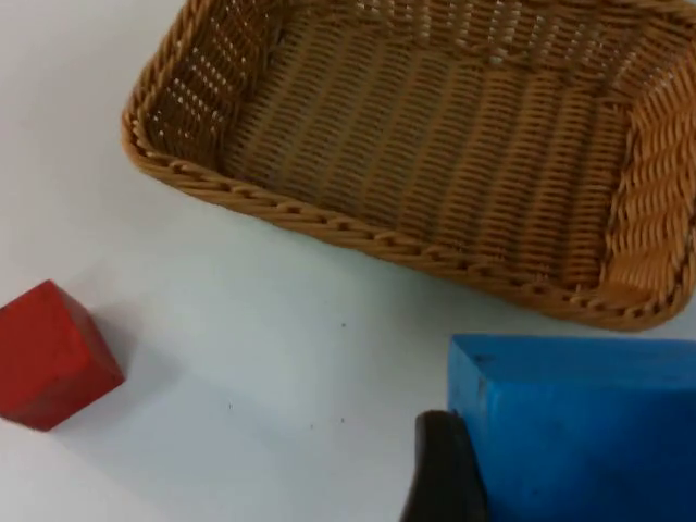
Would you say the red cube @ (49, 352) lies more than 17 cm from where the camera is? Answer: Yes
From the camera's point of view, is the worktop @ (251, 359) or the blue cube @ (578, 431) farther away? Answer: The worktop
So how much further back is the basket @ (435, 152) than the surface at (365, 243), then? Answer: 7.3 cm
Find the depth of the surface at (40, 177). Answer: 40.6 cm
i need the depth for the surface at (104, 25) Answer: 44.7 cm
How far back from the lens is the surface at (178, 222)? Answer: 39.3 cm
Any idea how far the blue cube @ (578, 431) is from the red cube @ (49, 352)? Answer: 28.3 cm
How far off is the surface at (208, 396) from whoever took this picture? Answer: 35.5 cm
